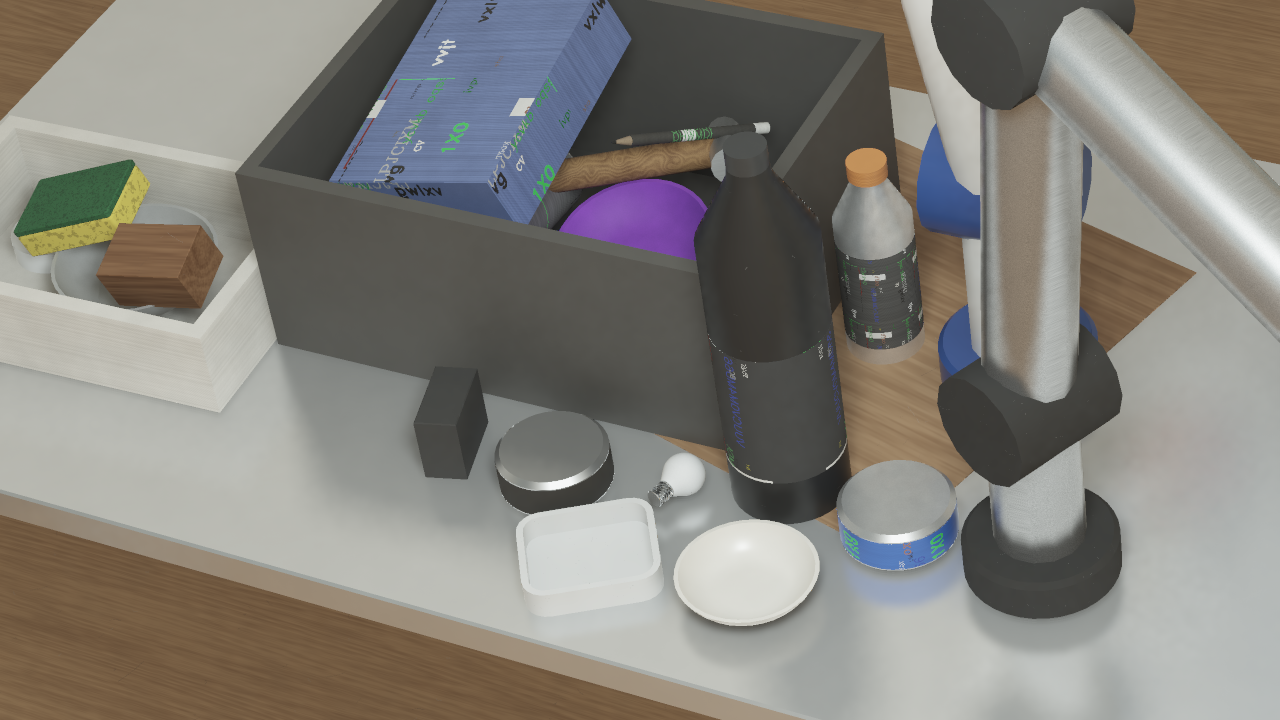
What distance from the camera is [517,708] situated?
12.059ft

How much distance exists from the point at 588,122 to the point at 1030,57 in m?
0.83

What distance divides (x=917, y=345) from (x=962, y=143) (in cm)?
27.0

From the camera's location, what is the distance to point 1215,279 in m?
2.82

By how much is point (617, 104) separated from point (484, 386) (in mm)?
293

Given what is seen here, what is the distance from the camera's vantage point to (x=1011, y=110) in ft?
7.50

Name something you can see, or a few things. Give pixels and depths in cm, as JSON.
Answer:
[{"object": "block", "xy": [160, 265], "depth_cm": 286.1}, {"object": "can", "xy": [554, 462], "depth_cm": 270.6}]

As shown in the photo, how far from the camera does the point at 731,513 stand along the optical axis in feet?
8.84

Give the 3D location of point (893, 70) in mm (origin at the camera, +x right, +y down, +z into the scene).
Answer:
(298, -340, 4382)

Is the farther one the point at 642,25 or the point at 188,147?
the point at 188,147

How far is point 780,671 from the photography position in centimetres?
256.7

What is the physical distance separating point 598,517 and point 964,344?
0.30m

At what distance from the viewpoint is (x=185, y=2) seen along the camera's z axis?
128.90 inches

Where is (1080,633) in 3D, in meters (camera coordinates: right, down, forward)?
(0.302, 0.188, 2.558)

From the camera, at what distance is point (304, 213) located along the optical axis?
2.79 metres

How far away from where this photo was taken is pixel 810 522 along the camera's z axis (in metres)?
2.67

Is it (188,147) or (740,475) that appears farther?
(188,147)

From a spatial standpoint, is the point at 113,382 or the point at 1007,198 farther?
the point at 113,382
